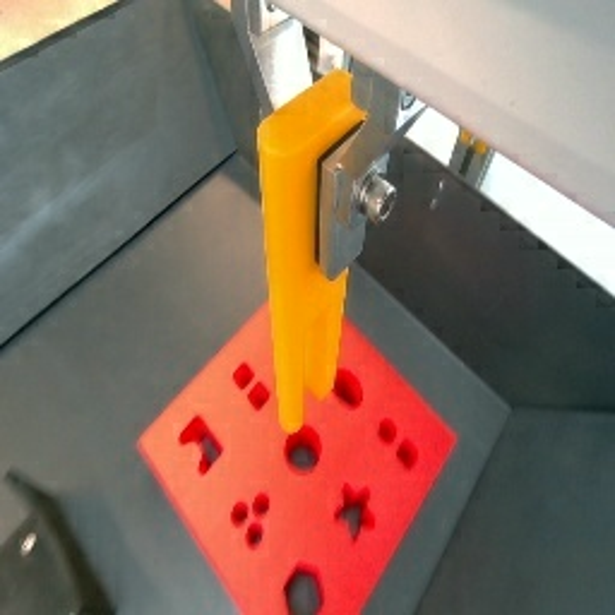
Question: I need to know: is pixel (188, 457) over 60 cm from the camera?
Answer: No.

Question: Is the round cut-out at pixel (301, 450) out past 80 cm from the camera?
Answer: No.

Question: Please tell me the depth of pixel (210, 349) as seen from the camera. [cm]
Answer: 47.0

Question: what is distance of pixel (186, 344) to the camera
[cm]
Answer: 47.2

